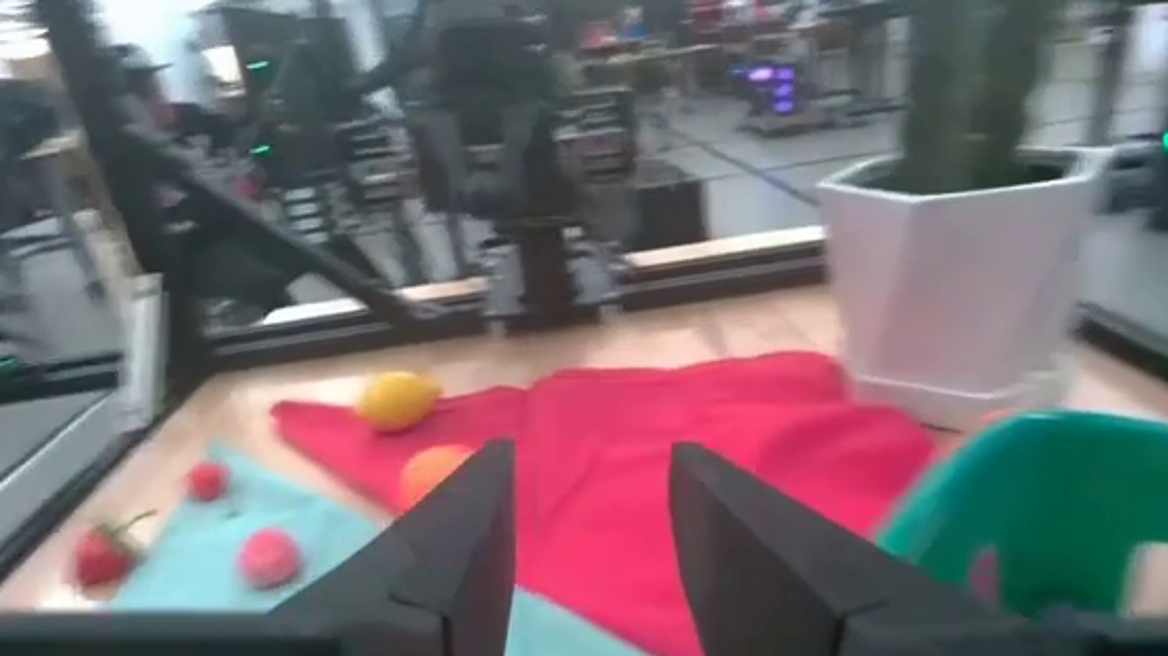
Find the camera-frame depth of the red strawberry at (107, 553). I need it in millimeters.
392 millimeters.
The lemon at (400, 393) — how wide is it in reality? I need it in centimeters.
4.4 centimeters.
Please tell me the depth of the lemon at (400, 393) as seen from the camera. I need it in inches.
19.4 inches.
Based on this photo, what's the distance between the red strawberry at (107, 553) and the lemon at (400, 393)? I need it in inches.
7.9 inches.
